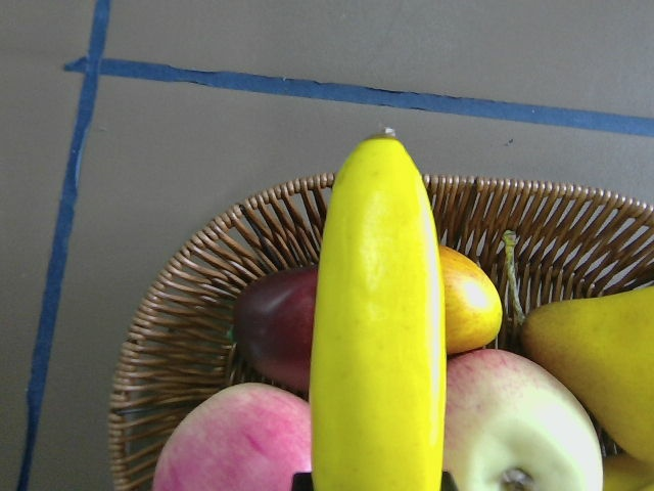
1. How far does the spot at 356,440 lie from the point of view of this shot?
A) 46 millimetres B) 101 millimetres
B
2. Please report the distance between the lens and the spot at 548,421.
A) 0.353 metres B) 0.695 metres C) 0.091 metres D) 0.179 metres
D
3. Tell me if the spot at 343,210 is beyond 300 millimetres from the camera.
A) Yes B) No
B
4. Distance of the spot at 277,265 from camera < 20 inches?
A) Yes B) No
A
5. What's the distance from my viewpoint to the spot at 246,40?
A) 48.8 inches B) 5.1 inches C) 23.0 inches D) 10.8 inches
D
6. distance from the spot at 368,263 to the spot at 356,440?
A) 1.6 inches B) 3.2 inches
A
